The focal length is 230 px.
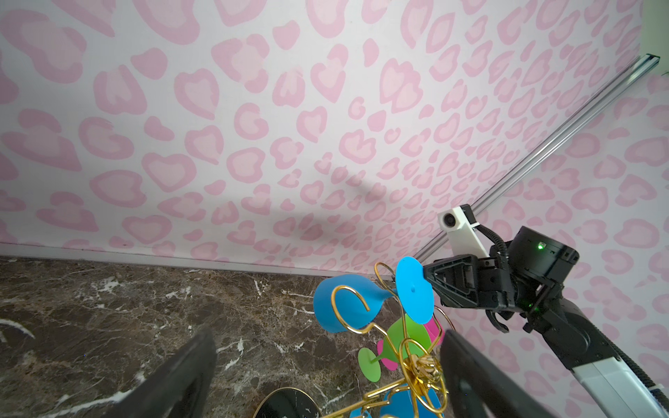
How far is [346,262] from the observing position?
0.80 meters

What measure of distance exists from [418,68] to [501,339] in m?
0.81

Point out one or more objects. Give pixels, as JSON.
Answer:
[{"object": "glass", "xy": [414, 289]}]

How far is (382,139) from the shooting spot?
513mm

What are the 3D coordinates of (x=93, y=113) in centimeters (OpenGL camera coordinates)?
(-29.8, 11.5, -30.0)

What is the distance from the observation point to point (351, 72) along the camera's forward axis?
39.2 cm

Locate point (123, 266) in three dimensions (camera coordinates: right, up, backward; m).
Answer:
(-0.362, -0.097, -0.420)

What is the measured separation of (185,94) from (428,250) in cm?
92.2

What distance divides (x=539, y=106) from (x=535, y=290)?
0.53 metres

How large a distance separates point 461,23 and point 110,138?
0.58 m

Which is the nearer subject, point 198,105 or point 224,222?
point 198,105

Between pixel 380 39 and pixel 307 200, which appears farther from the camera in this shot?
pixel 307 200

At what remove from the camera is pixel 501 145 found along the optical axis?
687 mm

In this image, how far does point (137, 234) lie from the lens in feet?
1.44

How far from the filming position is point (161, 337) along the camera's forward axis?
384 mm

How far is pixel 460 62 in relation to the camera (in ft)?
1.51

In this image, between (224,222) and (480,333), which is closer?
(224,222)

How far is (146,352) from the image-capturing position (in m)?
0.36
